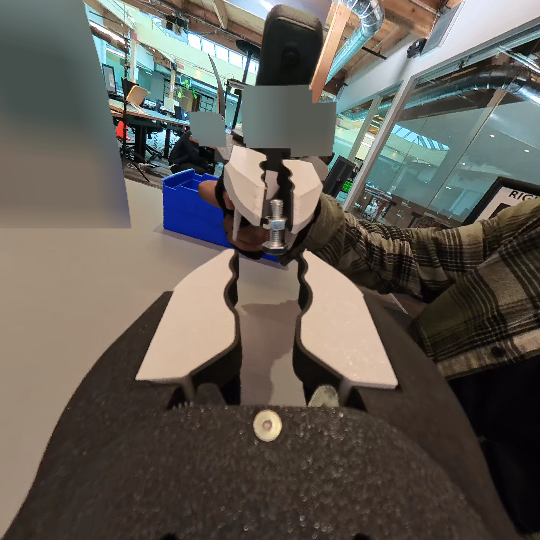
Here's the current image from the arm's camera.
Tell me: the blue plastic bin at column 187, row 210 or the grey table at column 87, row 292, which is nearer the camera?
the grey table
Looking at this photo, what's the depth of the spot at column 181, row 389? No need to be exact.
6 centimeters
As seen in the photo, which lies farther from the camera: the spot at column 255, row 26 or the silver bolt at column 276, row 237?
the spot at column 255, row 26
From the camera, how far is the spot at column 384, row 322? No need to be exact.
8 centimeters
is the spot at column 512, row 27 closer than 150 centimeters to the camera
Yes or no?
no
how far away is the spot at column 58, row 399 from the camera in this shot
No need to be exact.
18 centimeters
